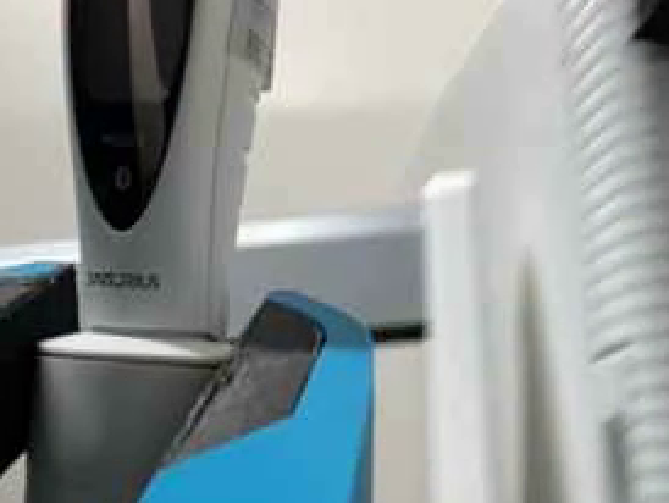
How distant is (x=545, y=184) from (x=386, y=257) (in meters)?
0.064

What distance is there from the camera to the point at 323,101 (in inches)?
44.56

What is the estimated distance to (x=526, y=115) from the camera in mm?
400

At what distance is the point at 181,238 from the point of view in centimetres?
13.2

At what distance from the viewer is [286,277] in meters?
0.393

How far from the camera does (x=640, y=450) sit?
0.295 m

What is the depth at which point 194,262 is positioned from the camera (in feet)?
0.434

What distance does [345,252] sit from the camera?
1.289 feet

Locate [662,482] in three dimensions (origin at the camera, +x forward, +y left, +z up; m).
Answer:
(0.287, -0.090, -0.064)

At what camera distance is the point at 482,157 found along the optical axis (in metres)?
0.478

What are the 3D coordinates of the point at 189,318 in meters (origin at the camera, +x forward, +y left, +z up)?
(0.133, 0.017, -0.008)

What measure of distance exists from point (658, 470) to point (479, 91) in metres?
0.233

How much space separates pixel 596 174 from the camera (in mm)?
323

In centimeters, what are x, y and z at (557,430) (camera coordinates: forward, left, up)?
(36.2, -7.7, -6.2)
